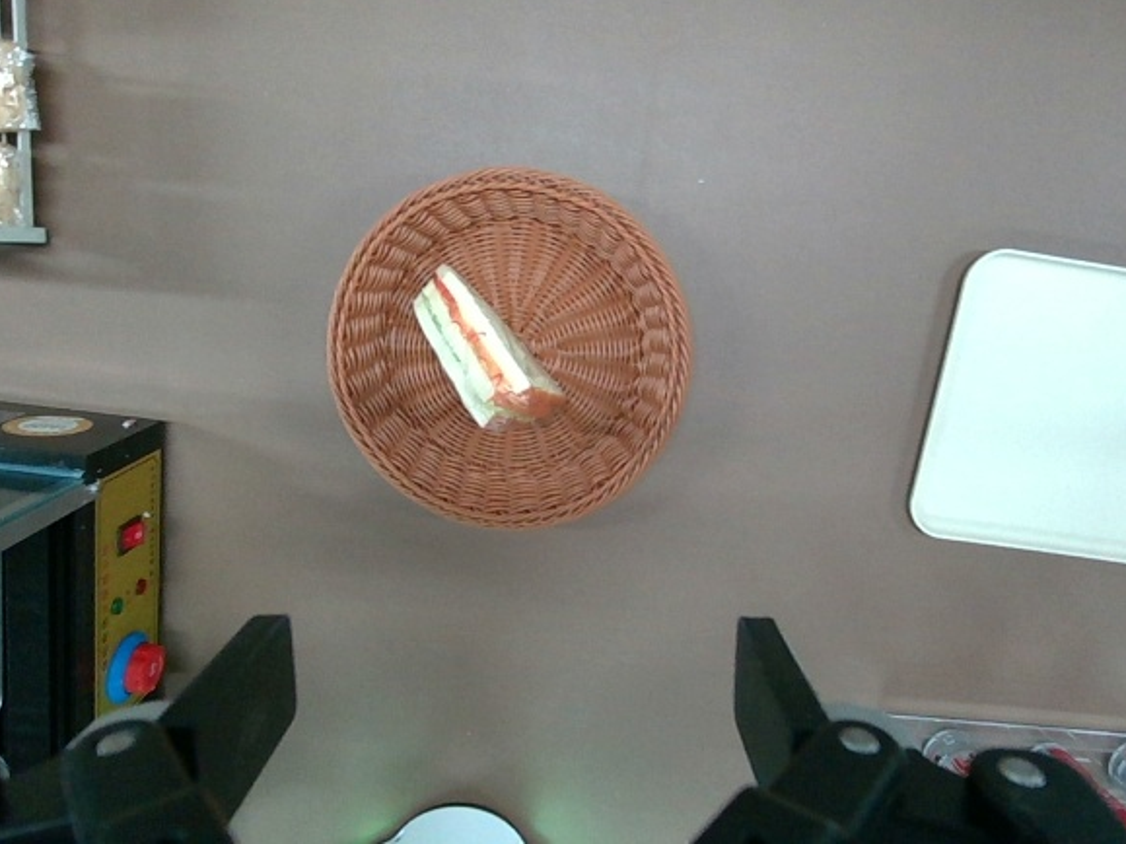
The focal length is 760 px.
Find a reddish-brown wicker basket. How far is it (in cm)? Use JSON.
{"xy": [621, 438], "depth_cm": 64.7}
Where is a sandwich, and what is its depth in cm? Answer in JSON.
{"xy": [485, 351], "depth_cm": 55.9}
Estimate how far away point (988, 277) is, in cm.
65.3
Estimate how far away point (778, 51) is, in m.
0.62
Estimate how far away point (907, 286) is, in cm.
65.6
